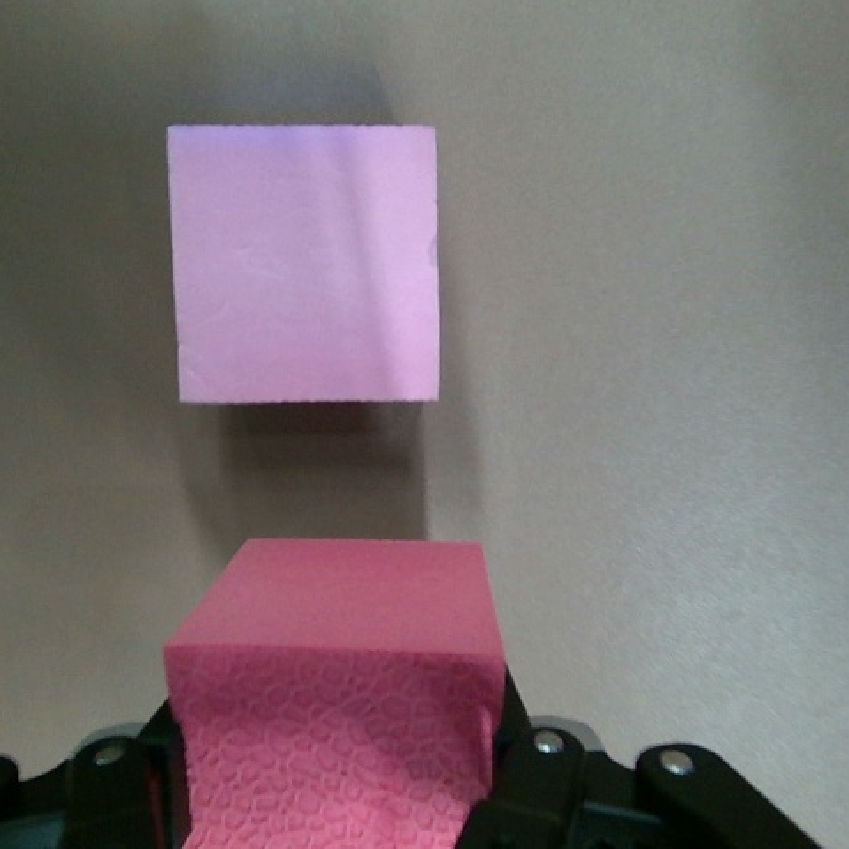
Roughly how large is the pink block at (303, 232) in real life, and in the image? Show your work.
True span: about 6.1 cm
Edges: (302, 126), (305, 400)
Span in pixels = sqrt((305 - 302)^2 + (400 - 126)^2) = 274 px
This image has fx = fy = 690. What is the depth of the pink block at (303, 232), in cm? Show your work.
Distance = focal length * true span / span in pixels = 690 * 6.1 / 274 = 15.4 cm
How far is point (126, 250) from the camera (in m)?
0.219
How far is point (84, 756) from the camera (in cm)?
11.2
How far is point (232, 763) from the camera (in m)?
0.117
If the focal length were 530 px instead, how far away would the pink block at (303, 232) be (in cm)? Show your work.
Distance = focal length * true span / span in pixels = 530 * 6.1 / 274 = 11.8 cm
